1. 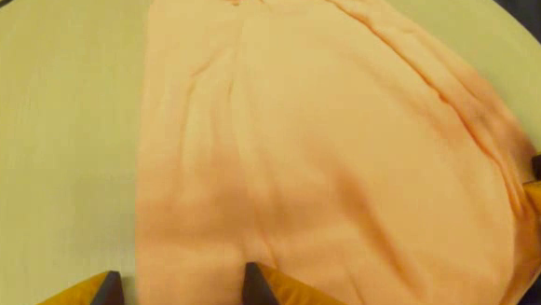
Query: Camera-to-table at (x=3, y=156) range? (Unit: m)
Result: 0.162m
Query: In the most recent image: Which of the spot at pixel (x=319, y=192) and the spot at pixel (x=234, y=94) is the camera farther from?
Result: The spot at pixel (x=234, y=94)
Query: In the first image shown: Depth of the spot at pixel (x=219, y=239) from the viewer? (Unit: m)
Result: 0.152m
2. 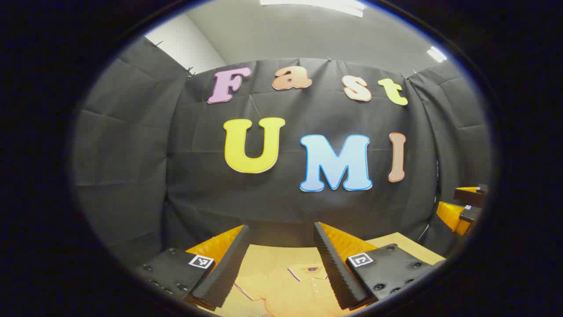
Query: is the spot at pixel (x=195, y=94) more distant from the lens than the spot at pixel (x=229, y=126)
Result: Yep
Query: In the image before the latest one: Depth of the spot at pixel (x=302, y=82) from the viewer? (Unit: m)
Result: 0.216m
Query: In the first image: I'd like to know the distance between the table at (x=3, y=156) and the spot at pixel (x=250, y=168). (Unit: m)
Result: 0.193m
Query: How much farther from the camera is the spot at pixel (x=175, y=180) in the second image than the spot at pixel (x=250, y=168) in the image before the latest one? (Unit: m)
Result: 0.602m
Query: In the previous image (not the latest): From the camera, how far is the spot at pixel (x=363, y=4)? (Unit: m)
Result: 0.294m
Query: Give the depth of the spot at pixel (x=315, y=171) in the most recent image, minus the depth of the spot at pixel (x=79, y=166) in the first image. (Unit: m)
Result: 0.542m
